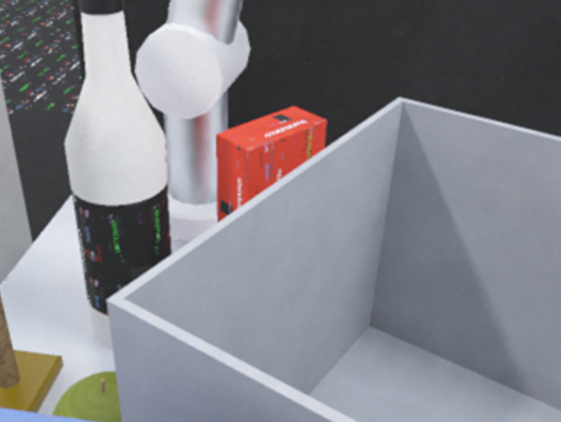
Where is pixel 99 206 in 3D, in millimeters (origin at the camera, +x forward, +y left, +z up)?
(501, 137, 3)

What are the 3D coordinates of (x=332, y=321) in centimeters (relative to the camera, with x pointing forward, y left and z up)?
(53.3, -4.1, -8.7)

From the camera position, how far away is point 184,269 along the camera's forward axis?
1.086 feet

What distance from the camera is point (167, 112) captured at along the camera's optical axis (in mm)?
661

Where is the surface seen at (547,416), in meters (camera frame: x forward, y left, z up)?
(0.536, -0.207, -0.161)

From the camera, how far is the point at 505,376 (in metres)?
0.56

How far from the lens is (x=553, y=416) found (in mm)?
537

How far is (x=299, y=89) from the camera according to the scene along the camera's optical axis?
0.80m

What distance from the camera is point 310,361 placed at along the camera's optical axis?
0.52 m

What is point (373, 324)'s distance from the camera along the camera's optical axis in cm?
61.5

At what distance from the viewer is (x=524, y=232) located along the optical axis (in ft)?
1.63

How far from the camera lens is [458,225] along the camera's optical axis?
1.720 ft

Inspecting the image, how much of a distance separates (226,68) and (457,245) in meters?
0.27
